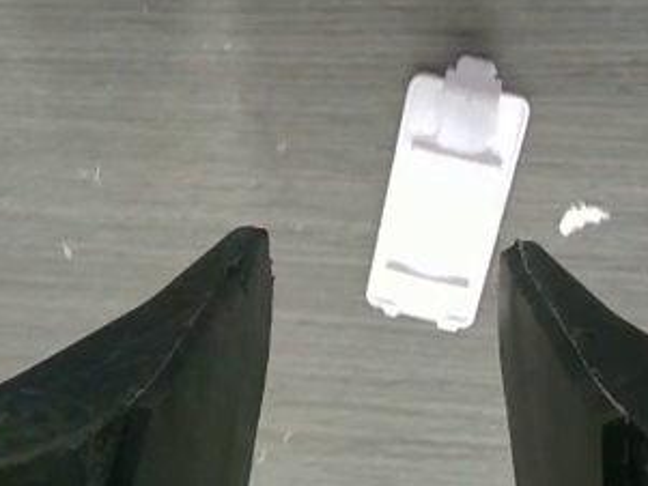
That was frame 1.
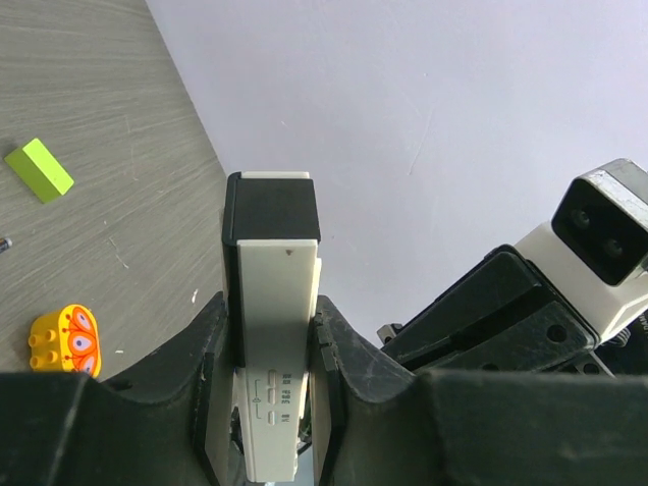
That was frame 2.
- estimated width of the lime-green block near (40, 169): 4 centimeters.
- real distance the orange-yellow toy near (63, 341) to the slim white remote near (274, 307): 28 centimeters.
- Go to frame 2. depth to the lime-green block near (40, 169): 38 centimeters.
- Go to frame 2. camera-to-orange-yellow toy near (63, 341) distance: 33 centimeters.
